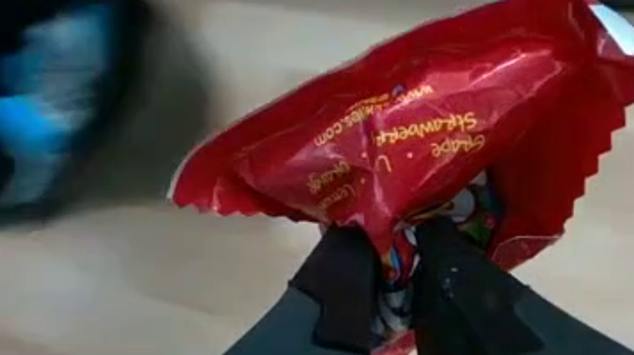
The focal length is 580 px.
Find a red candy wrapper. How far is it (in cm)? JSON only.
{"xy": [455, 126], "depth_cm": 9.3}
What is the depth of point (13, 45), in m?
0.274
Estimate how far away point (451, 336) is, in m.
0.075
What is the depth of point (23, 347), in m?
0.317
